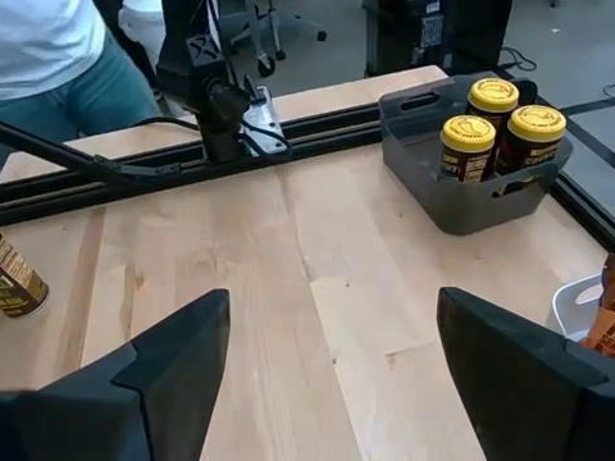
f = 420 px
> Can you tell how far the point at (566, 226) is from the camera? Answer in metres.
approx. 0.455 metres
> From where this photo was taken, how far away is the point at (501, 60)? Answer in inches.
approx. 98.9 inches
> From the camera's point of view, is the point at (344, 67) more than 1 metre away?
yes
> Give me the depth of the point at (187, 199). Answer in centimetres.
approx. 54.9 centimetres
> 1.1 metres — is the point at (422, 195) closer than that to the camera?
yes
